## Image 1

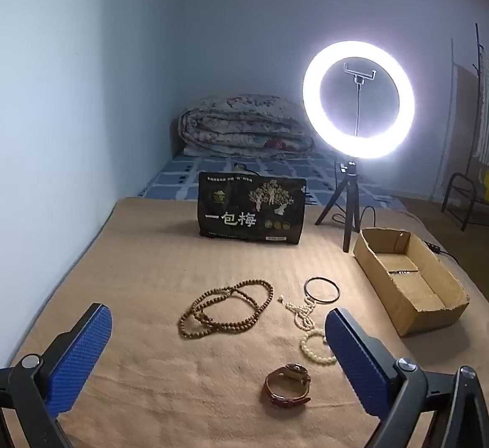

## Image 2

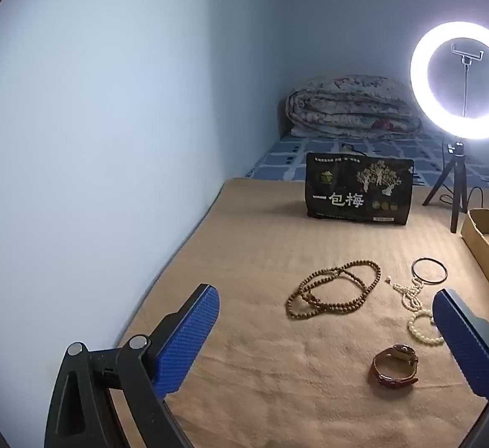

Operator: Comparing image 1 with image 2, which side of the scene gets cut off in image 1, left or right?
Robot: left
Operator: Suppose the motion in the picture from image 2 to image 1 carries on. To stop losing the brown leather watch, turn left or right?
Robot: left
